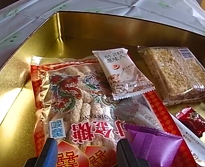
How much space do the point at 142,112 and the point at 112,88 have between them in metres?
0.044

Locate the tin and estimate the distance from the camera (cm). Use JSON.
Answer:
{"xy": [5, 113], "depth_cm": 19.1}

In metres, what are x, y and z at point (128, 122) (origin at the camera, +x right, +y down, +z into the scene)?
(0.027, 0.040, 0.186)

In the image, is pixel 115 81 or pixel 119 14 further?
pixel 119 14

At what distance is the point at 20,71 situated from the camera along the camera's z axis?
21.4 cm

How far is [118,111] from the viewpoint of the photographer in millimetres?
198

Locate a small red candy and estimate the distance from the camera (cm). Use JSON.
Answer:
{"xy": [193, 122], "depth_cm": 17.9}

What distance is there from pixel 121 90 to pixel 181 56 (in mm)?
114

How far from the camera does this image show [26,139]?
17.6cm

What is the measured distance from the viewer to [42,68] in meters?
0.238

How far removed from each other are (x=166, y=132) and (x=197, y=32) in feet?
1.023

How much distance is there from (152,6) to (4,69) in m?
0.410

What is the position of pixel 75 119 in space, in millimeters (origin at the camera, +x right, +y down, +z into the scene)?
(-27, 36, 177)

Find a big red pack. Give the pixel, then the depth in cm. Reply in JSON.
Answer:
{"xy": [84, 113], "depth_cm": 18.3}

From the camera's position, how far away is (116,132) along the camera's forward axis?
0.586 feet

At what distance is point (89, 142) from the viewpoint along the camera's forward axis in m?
0.164

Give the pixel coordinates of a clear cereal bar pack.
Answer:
(179, 74)

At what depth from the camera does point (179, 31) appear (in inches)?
10.41

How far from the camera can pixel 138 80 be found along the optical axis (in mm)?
209

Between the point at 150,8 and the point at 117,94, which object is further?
the point at 150,8

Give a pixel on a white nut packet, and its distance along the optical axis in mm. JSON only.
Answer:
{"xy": [123, 74], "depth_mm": 216}

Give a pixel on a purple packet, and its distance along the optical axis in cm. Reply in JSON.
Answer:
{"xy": [152, 145], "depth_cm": 13.8}

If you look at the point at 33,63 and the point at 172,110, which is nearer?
the point at 172,110
